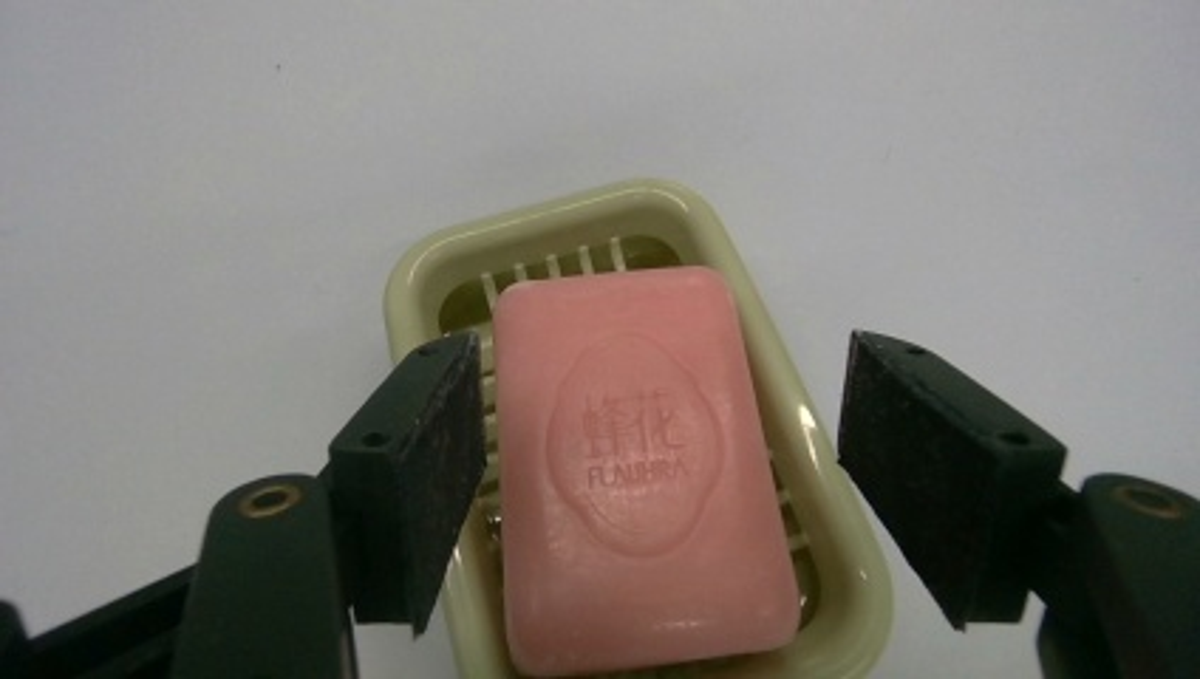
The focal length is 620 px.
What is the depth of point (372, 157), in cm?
20.1
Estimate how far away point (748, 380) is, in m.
0.120
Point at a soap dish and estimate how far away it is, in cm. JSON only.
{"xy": [635, 224], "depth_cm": 16.1}
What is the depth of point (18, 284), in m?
0.183
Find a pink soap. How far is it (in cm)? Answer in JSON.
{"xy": [646, 564], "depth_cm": 10.4}
